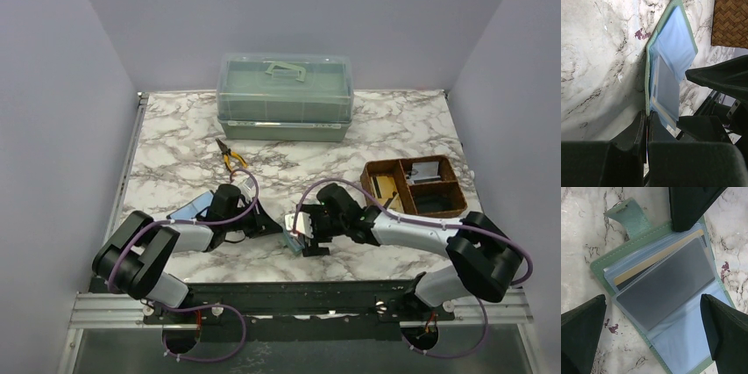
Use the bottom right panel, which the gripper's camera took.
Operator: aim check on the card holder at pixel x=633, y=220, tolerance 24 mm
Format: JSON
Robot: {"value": false}
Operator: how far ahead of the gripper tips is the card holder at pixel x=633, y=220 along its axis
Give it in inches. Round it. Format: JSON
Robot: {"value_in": 2}
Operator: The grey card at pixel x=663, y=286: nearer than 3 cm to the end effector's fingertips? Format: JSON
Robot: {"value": true}
